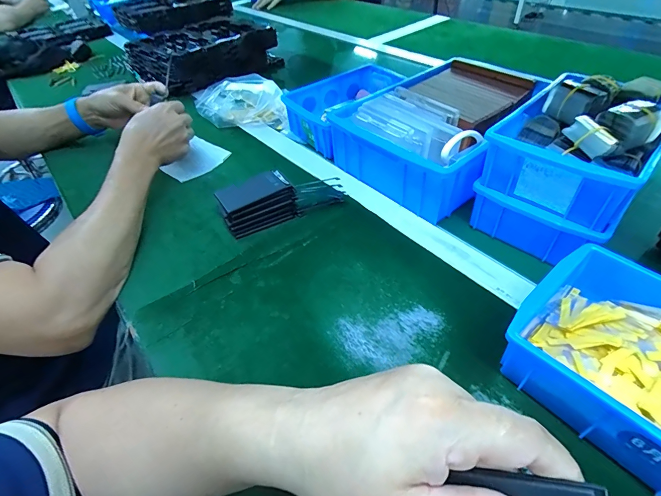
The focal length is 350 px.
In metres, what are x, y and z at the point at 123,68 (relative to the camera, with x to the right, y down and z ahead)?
(-0.562, -0.488, 0.955)

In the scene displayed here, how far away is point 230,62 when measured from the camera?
81.8 centimetres

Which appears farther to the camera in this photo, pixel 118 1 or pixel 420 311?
pixel 118 1

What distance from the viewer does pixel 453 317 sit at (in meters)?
0.342

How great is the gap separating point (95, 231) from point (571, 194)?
470 mm

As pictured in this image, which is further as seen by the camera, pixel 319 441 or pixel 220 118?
pixel 220 118

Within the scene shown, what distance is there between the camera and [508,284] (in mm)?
366

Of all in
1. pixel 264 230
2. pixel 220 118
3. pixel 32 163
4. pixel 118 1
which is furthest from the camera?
pixel 32 163

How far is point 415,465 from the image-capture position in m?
0.129

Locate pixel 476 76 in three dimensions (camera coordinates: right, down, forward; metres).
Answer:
(0.251, -0.295, 0.606)

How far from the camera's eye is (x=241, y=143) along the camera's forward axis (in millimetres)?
607

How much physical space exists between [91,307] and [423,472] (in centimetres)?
35.0

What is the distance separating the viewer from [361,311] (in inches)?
13.92

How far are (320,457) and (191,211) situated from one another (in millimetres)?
407

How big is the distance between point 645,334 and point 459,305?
14.0 centimetres

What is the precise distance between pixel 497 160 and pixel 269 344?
0.948 feet

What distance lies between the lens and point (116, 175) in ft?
1.388

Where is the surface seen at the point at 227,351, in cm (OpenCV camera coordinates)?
(-9.7, 9.8, 33.2)

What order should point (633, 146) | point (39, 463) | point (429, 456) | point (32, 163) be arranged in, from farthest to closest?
point (32, 163)
point (633, 146)
point (39, 463)
point (429, 456)

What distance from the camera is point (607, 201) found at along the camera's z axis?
0.995 feet

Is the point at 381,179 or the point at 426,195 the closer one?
the point at 426,195

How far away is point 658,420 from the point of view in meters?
0.241

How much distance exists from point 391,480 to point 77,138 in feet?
2.410
